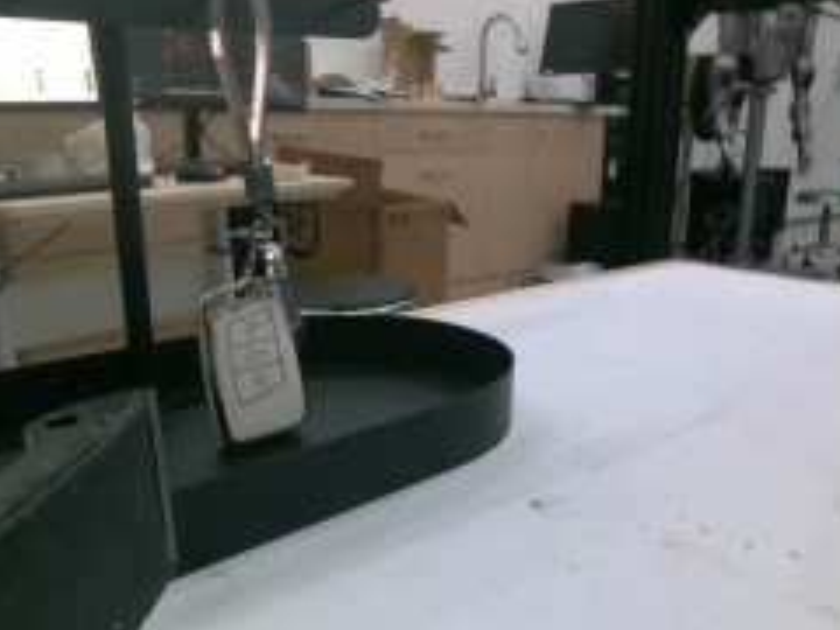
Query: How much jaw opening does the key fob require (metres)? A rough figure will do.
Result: 0.04 m
